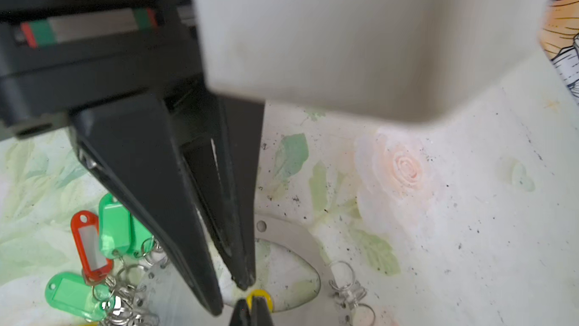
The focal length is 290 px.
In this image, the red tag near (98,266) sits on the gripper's left.
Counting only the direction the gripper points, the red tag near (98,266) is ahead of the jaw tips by 0.09 meters.
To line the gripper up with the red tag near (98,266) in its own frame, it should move 0.11 meters to the left and 0.08 meters down.
